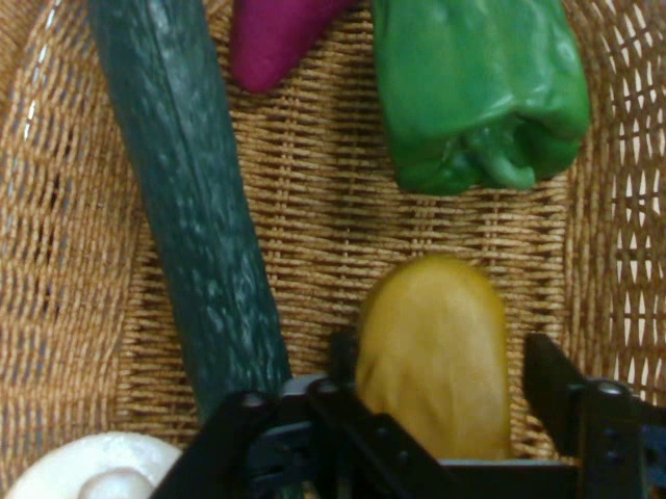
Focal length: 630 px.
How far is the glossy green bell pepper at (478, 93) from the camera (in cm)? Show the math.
Actual size ≈ 6.2 cm
Edge pixels: (380, 99), (587, 88)
Size in pixels = √((587 - 380)² + (99 - 88)²) = 207 px
Distance = focal length × actual size / size in pixels = 630 × 6.2 / 207 = 18.9 cm
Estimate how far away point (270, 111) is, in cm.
27.2
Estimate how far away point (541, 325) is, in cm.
24.6
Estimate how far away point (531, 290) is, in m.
0.249
